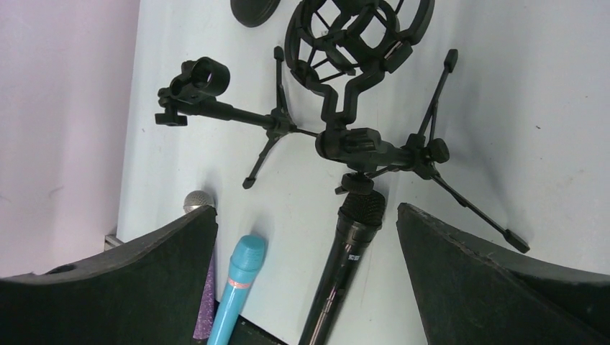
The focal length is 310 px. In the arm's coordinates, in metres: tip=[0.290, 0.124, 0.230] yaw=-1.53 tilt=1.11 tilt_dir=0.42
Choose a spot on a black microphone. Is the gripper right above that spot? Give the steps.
Black microphone: at (362, 208)
Going straight down, the gripper lands at: (434, 206)
Offset right in the picture ≈ -0.062 m
Offset up in the picture ≈ -0.002 m
Picture right, in the arm's axes = (cos(yaw), sin(yaw)) = (cos(-1.53), sin(-1.53)) = (0.041, -0.999)
Picture up, in the arm's axes = (-sin(yaw), cos(yaw)) = (0.999, 0.041)
Move = offset right × picture right + offset up × picture up = -0.062 × (0.041, -0.999) + (-0.002) × (0.999, 0.041) = (-0.005, 0.062) m
Goal = tip + move = (0.290, 0.124) + (-0.005, 0.062) = (0.285, 0.186) m
Distance to move = √((-0.005)² + 0.062²) = 0.062 m
Lined up (within 0.02 m)? 0.062 ≥ 0.02, so no
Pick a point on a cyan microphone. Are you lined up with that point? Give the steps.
Cyan microphone: at (248, 251)
Going straight down, the gripper lands at: (434, 206)
Offset right in the picture ≈ -0.240 m
Offset up in the picture ≈ -0.063 m
Picture right, in the arm's axes = (cos(yaw), sin(yaw)) = (cos(-1.53), sin(-1.53)) = (0.041, -0.999)
Picture up, in the arm's axes = (-sin(yaw), cos(yaw)) = (0.999, 0.041)
Move = offset right × picture right + offset up × picture up = -0.240 × (0.041, -0.999) + (-0.063) × (0.999, 0.041) = (-0.073, 0.237) m
Goal = tip + move = (0.290, 0.124) + (-0.073, 0.237) = (0.217, 0.361) m
Distance to move = √((-0.073)² + 0.237²) = 0.248 m
Lined up (within 0.02 m)? 0.248 ≥ 0.02, so no
